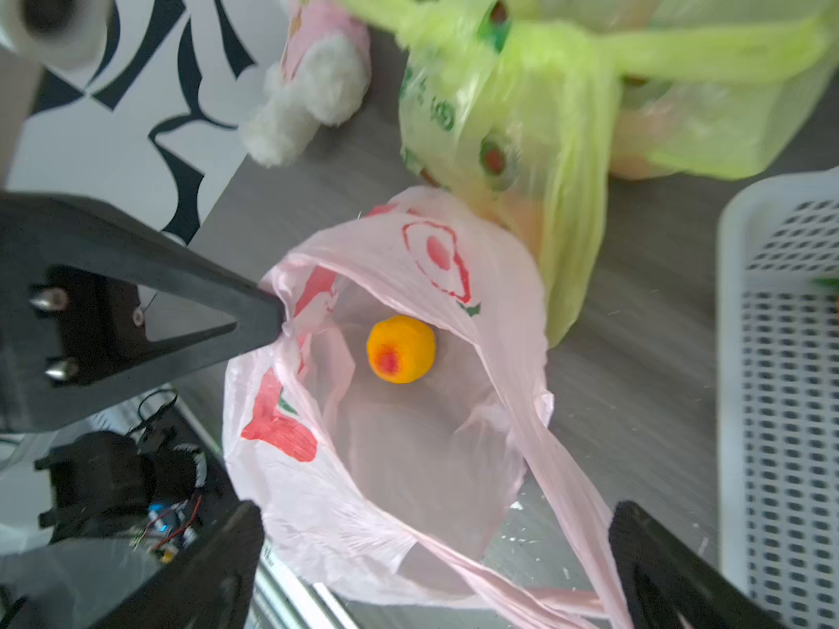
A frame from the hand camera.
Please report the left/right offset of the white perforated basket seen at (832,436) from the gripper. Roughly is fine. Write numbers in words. Twelve inches to the right
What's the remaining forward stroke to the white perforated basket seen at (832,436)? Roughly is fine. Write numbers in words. Six inches
